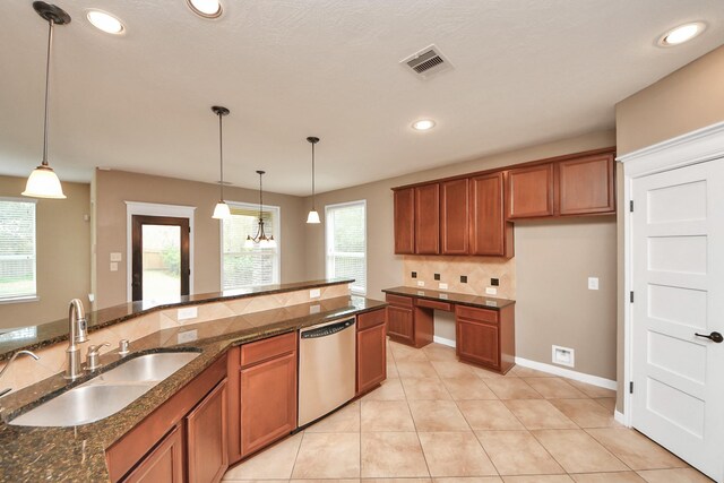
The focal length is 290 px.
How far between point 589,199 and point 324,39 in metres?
2.93

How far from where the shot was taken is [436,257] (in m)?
4.49

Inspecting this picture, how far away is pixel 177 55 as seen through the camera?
1748mm

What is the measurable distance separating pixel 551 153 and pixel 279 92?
3066 mm

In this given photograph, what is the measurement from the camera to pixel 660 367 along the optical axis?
217cm

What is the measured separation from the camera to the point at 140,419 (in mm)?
1076

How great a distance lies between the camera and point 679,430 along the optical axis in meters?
2.03

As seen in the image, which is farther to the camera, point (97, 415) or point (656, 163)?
point (656, 163)

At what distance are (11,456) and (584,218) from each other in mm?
4282

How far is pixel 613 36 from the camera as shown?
1.63 meters

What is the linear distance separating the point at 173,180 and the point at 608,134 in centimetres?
612

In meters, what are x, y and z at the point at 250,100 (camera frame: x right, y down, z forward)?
(-0.89, -1.13, 2.29)

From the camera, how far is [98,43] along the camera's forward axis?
5.39 feet

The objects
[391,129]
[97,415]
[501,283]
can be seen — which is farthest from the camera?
[501,283]

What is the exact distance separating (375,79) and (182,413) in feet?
7.54

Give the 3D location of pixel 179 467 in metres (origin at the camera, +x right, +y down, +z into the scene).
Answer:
(-0.87, 1.08, 1.36)

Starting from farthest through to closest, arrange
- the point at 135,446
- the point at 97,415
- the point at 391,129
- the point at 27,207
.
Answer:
1. the point at 27,207
2. the point at 391,129
3. the point at 97,415
4. the point at 135,446

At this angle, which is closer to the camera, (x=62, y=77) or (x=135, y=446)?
(x=135, y=446)

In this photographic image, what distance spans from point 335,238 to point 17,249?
17.5 feet

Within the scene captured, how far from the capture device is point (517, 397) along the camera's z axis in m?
2.88

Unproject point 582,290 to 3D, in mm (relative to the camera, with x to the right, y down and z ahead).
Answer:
(2444, 540, 3178)

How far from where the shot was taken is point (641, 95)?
2217 mm

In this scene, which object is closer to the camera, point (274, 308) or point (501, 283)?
point (274, 308)
